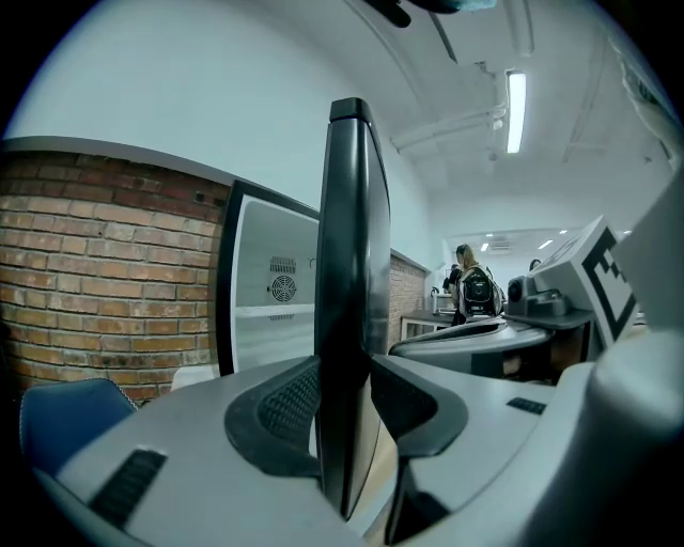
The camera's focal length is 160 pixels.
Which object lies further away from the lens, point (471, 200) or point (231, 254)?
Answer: point (471, 200)
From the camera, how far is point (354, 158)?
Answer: 11 centimetres
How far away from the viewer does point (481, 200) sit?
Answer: 220 centimetres
